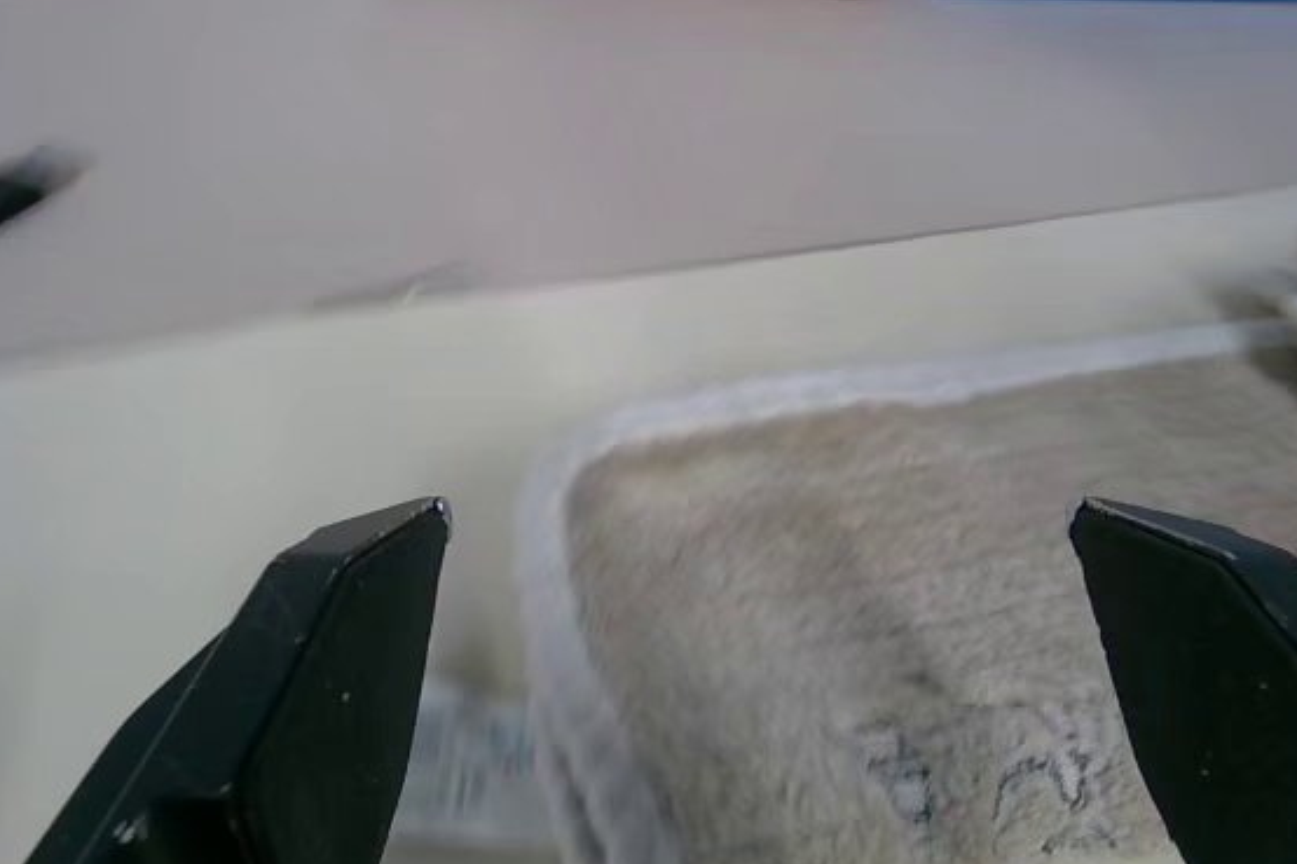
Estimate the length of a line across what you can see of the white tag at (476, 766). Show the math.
True size ≈ 2.2 cm
Endpoints: (469, 843), (484, 696)
Apparent size = √((484 - 469)² + (843 - 696)²) = 148 px
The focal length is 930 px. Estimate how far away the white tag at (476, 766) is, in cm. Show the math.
Distance from the camera = focal length × true size / apparent size = 930 × 2.2 / 148 = 13.8 cm
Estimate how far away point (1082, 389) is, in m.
0.208
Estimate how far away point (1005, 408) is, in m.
0.201
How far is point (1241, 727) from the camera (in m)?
0.075
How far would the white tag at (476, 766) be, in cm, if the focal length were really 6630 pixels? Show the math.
Distance from the camera = focal length × true size / apparent size = 6630 × 2.2 / 148 = 98.6 cm
